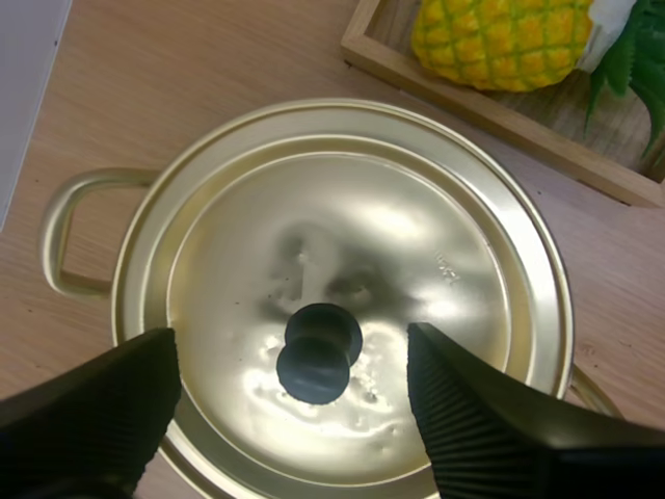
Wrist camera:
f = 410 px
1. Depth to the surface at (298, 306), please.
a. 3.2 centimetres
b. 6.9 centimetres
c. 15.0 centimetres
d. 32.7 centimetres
c
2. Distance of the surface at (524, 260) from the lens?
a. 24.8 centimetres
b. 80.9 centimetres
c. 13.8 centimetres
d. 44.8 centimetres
c
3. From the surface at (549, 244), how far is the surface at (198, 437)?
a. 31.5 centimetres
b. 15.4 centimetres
b
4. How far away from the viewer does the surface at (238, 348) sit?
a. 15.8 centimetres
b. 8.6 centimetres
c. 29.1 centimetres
a
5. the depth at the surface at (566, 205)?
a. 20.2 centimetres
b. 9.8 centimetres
a
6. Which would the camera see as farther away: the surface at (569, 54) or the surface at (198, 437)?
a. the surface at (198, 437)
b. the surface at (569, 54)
a
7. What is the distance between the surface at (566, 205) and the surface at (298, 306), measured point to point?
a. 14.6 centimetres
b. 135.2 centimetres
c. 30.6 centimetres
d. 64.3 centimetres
a
